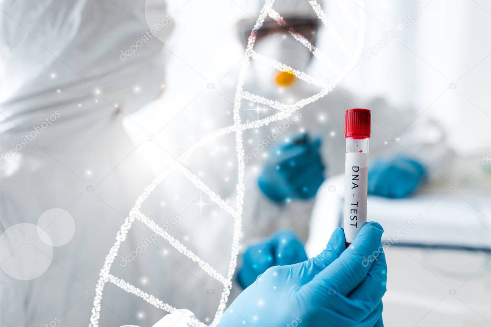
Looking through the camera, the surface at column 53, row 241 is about 52 cm away.
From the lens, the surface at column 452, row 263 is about 52 cm away.
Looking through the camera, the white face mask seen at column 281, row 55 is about 61 cm away.
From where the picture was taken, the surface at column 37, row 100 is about 51 cm away.
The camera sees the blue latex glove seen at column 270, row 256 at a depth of 60 cm.
